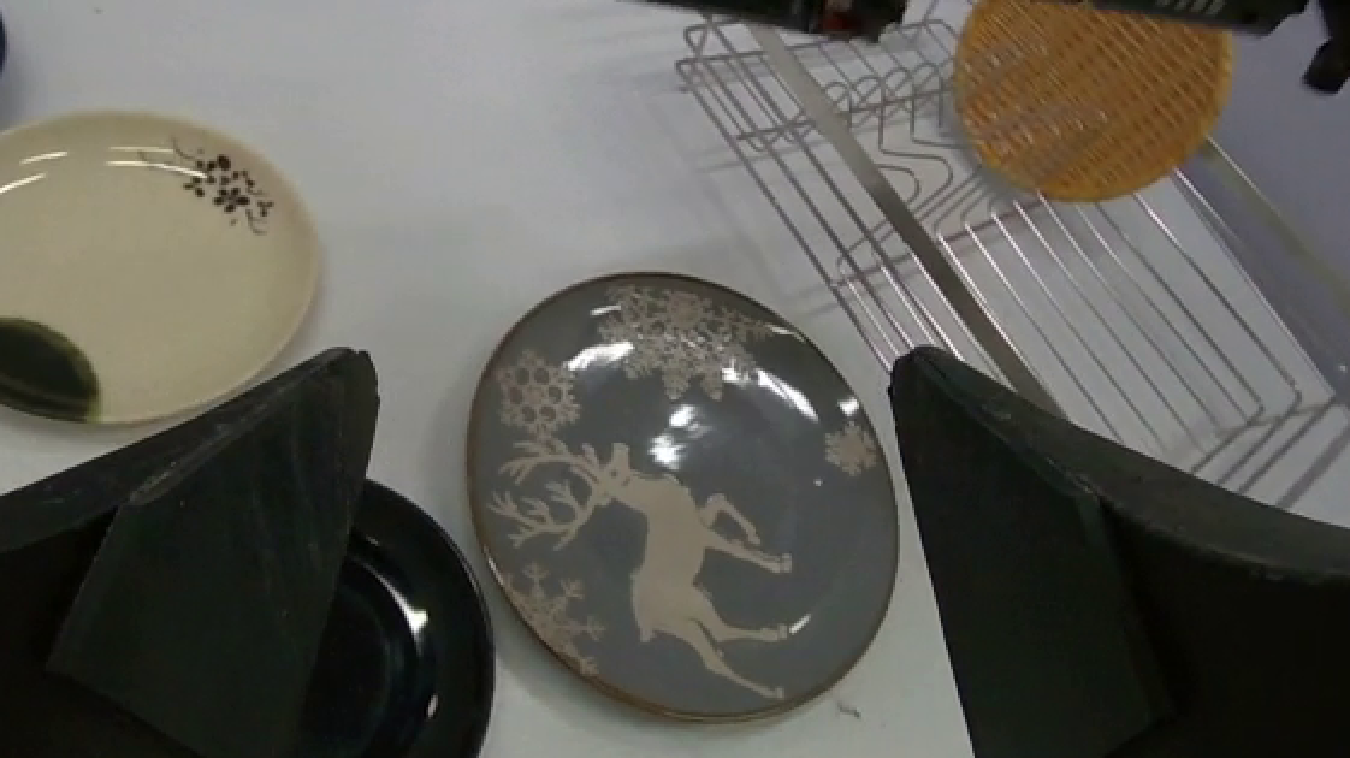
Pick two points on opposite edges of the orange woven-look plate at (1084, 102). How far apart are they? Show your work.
True size ≈ 16.9 cm
Endpoints: (956, 81), (1212, 128)
Apparent size = √((1212 − 956)² + (128 − 81)²) = 260 px
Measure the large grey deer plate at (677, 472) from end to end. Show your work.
True size ≈ 20.5 cm
Endpoints: (683, 280), (683, 715)
Apparent size = 715 − 280 = 435 px
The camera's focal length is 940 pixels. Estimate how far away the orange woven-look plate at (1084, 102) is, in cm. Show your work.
Distance from the camera = focal length × true size ÷ apparent size = 940 × 16.9 ÷ 260 = 61.1 cm
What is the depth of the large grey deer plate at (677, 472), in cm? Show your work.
Distance from the camera = focal length × true size ÷ apparent size = 940 × 20.5 ÷ 435 = 44.3 cm
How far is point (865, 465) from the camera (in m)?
0.470
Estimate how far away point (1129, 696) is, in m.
0.075
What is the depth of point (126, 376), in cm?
36.6
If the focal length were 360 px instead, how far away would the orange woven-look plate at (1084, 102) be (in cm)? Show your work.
Distance from the camera = focal length × true size ÷ apparent size = 360 × 16.9 ÷ 260 = 23.4 cm
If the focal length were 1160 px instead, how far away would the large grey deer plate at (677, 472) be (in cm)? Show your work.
Distance from the camera = focal length × true size ÷ apparent size = 1160 × 20.5 ÷ 435 = 54.7 cm
